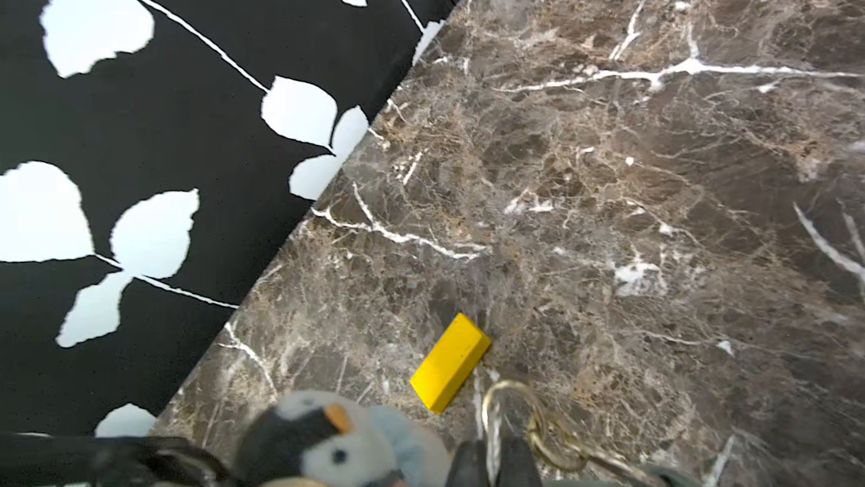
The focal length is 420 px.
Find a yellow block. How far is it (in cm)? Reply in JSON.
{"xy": [462, 345], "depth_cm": 29.2}
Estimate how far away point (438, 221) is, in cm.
38.5
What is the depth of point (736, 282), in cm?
23.2
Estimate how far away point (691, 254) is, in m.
0.252
